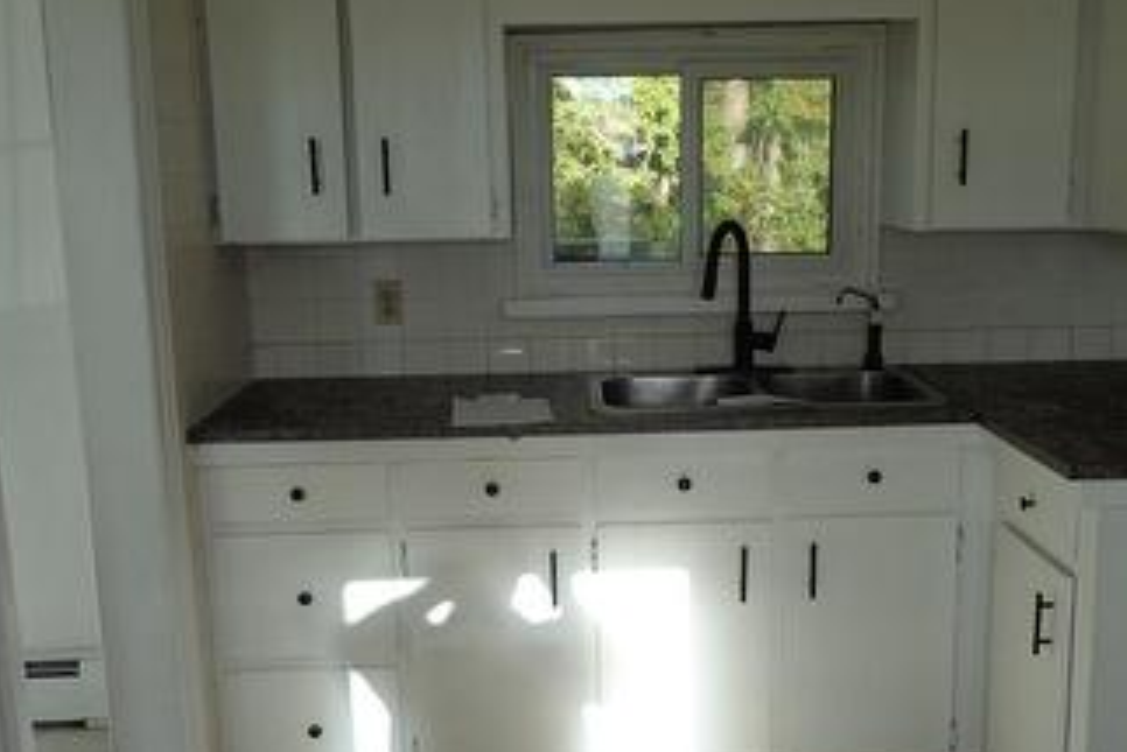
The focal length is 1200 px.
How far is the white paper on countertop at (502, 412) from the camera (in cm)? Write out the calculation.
Edges: (450, 413), (552, 407)
Actual size ≈ 24.1 cm
Size in pixels = √((552 - 450)² + (413 - 407)²) = 102 px
Depth = focal length × actual size / size in pixels = 1200 × 24.1 / 102 = 283.5 cm
